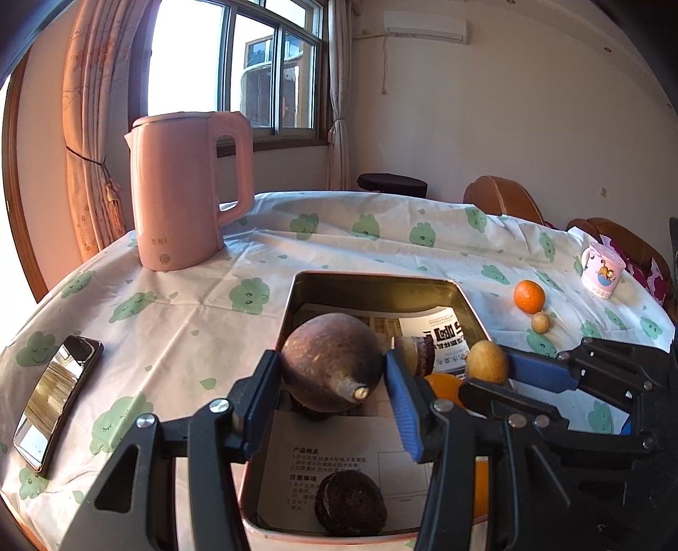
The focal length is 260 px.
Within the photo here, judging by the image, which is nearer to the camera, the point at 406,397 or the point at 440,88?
the point at 406,397

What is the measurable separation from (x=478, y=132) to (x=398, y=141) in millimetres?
790

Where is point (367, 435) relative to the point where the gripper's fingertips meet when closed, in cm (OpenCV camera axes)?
(2.3, 5.7, 1.4)

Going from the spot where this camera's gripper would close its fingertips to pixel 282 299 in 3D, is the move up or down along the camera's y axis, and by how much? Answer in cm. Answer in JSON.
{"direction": "up", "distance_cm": 2.5}

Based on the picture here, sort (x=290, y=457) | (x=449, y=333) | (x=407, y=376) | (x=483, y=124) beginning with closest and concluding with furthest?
(x=407, y=376), (x=290, y=457), (x=449, y=333), (x=483, y=124)

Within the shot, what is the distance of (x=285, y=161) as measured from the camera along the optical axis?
1638 mm

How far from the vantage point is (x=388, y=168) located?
90.80 inches

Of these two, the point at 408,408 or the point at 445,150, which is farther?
the point at 445,150

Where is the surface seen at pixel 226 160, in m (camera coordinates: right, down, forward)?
(-0.550, -0.679, 1.156)

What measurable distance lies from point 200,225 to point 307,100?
7.026 feet

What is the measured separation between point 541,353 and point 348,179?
234.3cm

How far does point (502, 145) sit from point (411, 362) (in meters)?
2.58

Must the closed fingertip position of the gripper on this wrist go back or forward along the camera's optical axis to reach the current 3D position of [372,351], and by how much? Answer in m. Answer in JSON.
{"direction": "back", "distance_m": 0.020}

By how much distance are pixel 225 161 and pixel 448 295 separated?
1.32m

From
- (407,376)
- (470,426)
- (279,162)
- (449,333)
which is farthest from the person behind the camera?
(279,162)

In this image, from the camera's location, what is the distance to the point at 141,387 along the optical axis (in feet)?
0.50

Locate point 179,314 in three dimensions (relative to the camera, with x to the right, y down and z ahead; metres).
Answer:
(-0.156, 0.025, 0.232)

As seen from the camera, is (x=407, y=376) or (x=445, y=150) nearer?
(x=407, y=376)

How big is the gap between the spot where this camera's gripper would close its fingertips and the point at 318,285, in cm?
10.9

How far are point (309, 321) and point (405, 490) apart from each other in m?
0.11

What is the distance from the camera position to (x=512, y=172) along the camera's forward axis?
1.81 metres

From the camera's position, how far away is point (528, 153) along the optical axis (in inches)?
64.25

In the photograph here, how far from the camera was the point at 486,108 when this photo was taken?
63.28 inches

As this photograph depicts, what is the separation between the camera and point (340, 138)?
79.44 inches

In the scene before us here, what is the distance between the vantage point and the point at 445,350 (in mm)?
202

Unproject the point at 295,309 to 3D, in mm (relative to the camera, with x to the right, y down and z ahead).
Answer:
(-32, 17, 231)

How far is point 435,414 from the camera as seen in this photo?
0.234 feet
